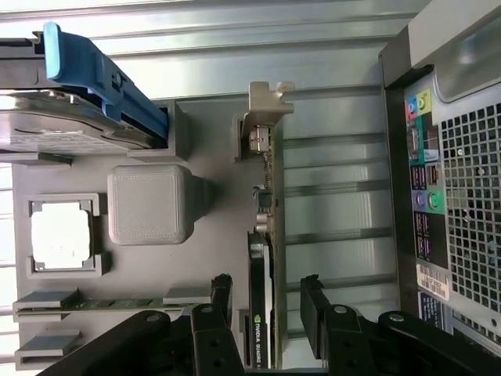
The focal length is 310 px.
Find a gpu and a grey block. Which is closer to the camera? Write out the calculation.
Gpu: pixel (261, 258), depth ≈ 17.5 cm
Grey block: pixel (149, 203), depth ≈ 10.8 cm
Comparison: 10.8 < 17.5
Answer: grey block
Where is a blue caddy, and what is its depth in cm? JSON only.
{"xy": [94, 77], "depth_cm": 10.3}
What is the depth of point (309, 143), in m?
0.26
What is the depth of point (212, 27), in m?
0.25
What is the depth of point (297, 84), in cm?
25.4
